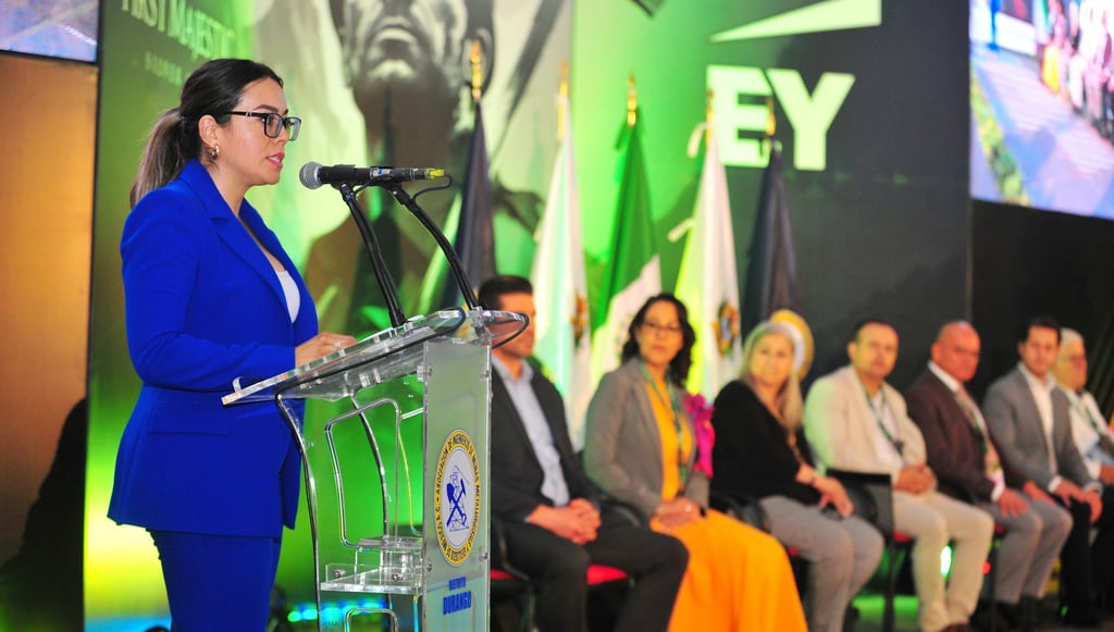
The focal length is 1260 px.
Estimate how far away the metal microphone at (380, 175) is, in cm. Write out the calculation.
Edges: (298, 175), (445, 175)
Real span across the view ≈ 26.8 cm
Span in pixels = 445 - 298 = 147 px
Depth = focal length × real span / span in pixels = 1260 × 26.8 / 147 = 229.7 cm
